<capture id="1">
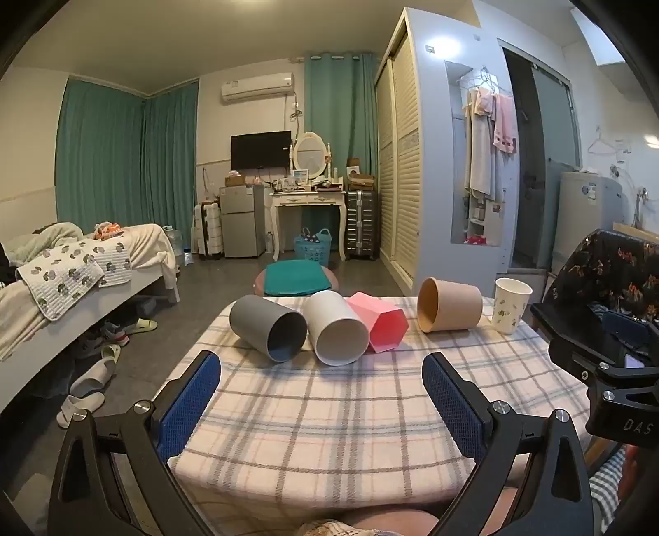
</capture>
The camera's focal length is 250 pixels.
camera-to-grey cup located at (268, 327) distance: 29.8 cm
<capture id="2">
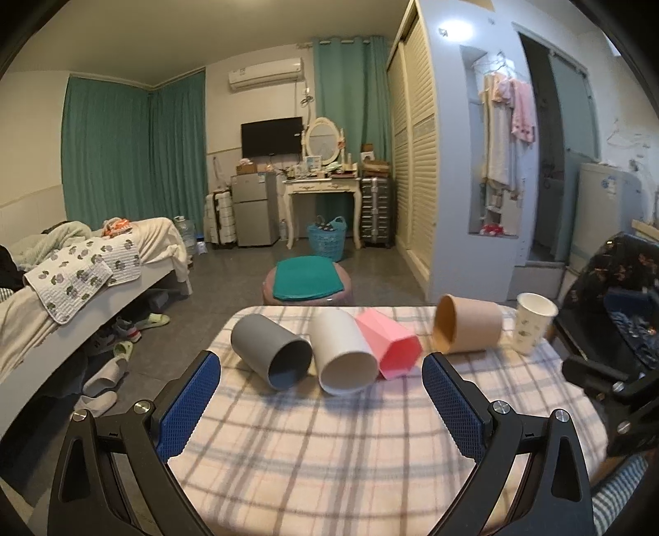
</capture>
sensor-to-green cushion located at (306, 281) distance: 70.9 cm
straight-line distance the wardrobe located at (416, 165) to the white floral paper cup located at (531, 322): 174.8 cm
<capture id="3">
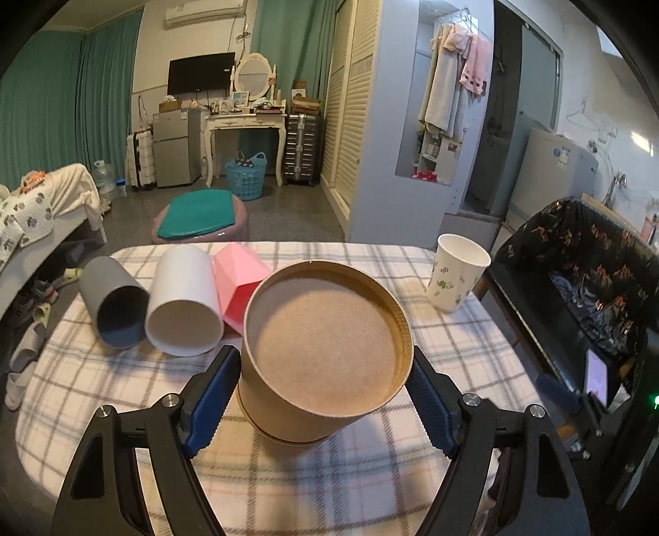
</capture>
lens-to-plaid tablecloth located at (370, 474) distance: 14.4 cm
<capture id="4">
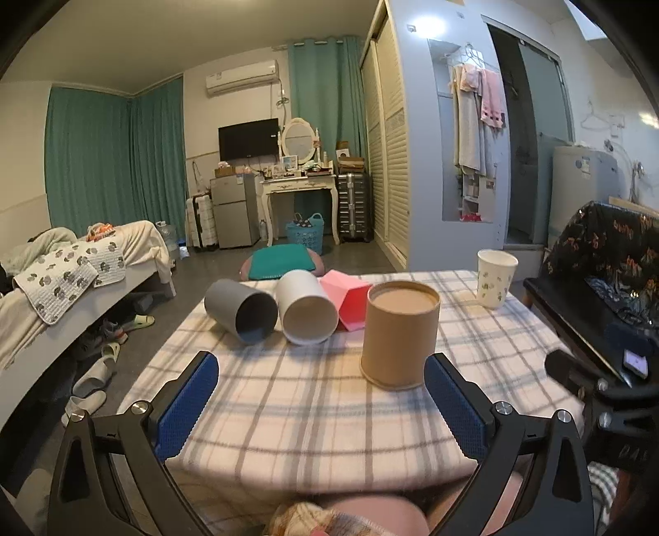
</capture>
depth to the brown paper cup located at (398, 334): 21.4 cm
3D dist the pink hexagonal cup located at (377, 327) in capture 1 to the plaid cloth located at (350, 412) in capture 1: 12.1 cm
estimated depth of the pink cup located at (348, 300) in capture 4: 32.0 cm
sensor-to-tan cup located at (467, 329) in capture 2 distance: 29.1 cm
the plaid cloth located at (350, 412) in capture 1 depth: 24.1 cm
